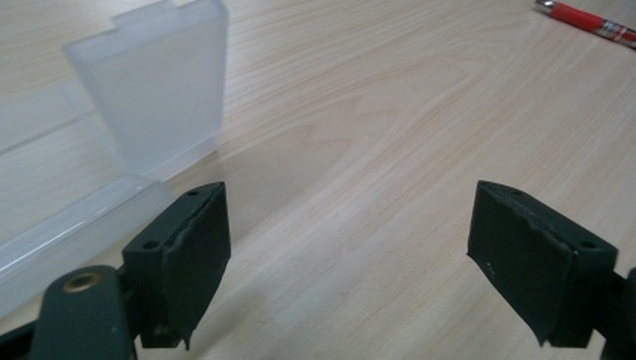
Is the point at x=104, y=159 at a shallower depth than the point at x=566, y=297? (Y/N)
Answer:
N
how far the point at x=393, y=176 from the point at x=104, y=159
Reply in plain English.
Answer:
The point at x=104, y=159 lies at a distance from the point at x=393, y=176 of about 5.9in.
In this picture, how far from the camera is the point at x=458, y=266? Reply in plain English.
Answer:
From the look of it, the point at x=458, y=266 is 5.8in from the camera.
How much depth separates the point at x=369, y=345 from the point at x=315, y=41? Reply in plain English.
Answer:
The front-to-back separation from the point at x=369, y=345 back to the point at x=315, y=41 is 4.4in.
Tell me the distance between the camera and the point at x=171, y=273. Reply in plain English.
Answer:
From the look of it, the point at x=171, y=273 is 2.6in from the camera.
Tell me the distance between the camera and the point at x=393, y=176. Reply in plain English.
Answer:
The camera is separated from the point at x=393, y=176 by 6.8in.
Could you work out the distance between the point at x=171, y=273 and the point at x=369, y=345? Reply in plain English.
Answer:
The direct distance between the point at x=171, y=273 and the point at x=369, y=345 works out to 3.5in.
